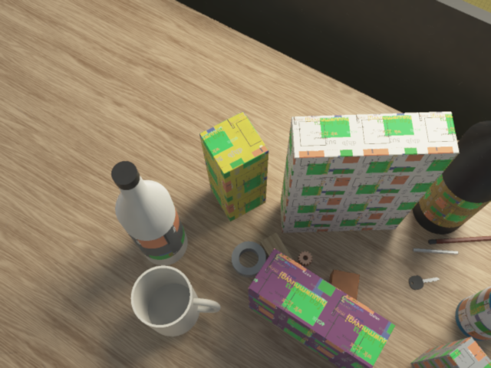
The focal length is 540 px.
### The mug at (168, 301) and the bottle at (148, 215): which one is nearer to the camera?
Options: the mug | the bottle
the bottle

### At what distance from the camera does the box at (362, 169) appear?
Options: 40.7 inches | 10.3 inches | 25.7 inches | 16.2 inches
25.7 inches

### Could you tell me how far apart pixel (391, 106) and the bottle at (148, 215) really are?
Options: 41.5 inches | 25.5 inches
25.5 inches

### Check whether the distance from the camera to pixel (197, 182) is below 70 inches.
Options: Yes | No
Yes

